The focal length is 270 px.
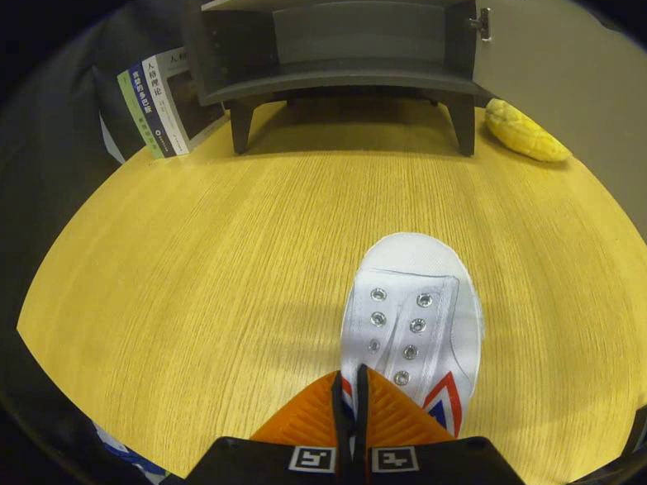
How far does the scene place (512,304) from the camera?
16.4 centimetres

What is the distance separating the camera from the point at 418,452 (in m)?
0.054

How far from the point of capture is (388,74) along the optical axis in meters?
0.236

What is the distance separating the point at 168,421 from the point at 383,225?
268 millimetres

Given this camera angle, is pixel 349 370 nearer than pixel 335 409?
No

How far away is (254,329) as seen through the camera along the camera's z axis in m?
0.189

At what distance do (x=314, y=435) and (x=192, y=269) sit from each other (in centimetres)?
20.6

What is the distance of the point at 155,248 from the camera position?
10.50 inches

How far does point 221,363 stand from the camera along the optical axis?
0.569 feet

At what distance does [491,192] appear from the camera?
0.807 ft

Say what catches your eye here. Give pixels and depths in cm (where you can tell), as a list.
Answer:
- white canvas shoe (414, 316): 13.1 cm
- grey shoe cabinet (342, 44)
- wooden table (192, 267): 23.8 cm

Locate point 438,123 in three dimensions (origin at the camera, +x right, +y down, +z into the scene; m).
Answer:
(0.172, -0.223, 0.365)

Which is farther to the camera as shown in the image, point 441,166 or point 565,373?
point 441,166

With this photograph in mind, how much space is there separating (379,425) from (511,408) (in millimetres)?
120

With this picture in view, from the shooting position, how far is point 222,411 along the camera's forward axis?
147 mm

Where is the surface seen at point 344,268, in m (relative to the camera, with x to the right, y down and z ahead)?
(0.017, 0.023, 0.211)

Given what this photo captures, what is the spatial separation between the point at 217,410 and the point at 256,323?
84 mm

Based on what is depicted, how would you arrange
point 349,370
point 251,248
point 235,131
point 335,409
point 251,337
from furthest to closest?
point 235,131 > point 251,248 > point 251,337 > point 349,370 > point 335,409
